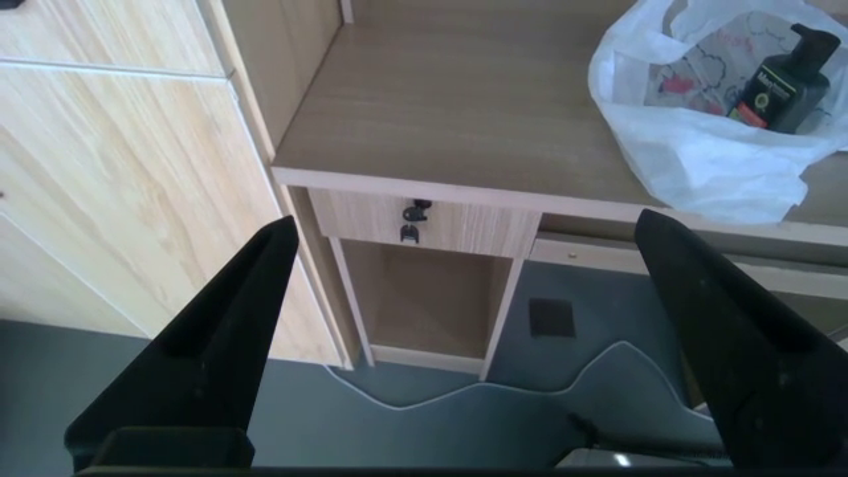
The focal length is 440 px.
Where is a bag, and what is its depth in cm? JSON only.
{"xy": [717, 166], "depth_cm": 41.5}
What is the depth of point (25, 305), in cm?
101.5
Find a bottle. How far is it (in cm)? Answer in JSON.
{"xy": [787, 86], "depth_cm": 44.6}
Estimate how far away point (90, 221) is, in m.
0.655
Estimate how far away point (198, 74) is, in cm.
41.9
